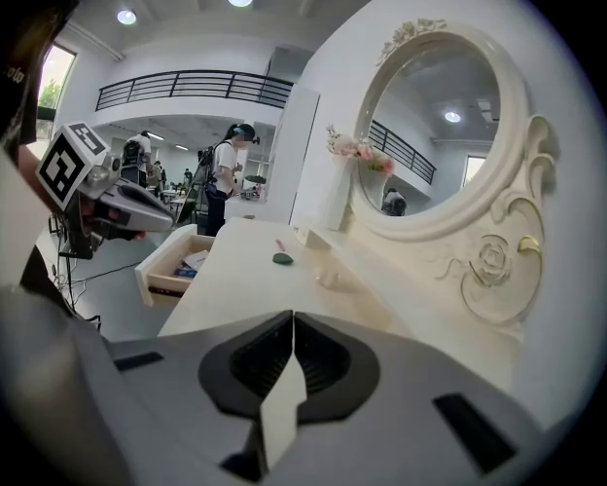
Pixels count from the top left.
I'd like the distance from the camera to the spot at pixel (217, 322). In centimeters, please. 17.5 centimeters
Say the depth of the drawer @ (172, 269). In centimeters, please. 38.0 centimeters
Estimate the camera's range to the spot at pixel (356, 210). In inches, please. 17.0 inches
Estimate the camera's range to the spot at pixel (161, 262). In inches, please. 12.4 inches
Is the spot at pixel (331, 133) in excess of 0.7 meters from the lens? no
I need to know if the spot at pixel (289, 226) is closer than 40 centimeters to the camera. no
